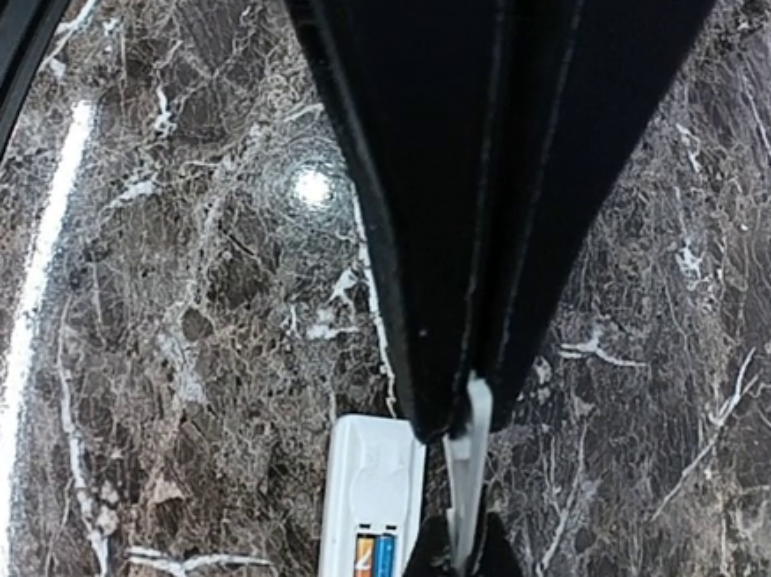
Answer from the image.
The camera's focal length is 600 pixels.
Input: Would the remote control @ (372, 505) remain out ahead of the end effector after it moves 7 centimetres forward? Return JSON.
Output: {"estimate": true}
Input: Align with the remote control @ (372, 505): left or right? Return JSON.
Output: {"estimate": "left"}
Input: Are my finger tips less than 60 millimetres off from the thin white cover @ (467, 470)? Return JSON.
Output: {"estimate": true}
